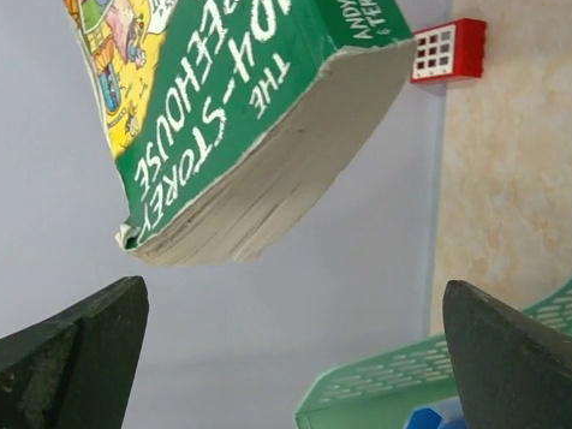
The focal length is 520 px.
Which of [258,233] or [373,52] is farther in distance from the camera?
[258,233]

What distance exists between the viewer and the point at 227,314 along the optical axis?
2.071 ft

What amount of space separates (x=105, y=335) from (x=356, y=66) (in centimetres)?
8.5

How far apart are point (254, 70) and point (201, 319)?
20.16 inches

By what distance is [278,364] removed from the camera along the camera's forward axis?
0.67 meters

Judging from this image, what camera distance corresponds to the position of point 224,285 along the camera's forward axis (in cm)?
62.5

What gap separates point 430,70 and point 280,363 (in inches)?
16.29

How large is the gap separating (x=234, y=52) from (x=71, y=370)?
0.10 m

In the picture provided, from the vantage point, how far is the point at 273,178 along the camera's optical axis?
16.2 centimetres

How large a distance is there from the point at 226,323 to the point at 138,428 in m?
0.16

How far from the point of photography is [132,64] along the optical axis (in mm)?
209

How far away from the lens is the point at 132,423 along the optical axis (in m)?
0.60

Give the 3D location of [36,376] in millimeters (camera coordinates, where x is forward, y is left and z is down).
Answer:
(86, 42, 27)

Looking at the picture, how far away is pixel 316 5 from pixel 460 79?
0.55 m

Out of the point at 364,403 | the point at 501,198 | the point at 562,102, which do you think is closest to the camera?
the point at 364,403

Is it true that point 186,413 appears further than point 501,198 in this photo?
Yes

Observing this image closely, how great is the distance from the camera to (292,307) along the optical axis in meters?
0.66

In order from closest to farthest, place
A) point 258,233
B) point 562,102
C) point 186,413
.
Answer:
point 258,233
point 562,102
point 186,413

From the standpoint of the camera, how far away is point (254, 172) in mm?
157

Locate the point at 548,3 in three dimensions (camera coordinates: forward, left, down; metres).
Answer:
(0.520, -0.264, -0.212)

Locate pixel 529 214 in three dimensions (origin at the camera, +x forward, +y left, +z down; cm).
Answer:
(54.6, -25.8, 0.0)

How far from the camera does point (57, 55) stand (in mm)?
522

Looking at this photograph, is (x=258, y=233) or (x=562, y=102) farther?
(x=562, y=102)
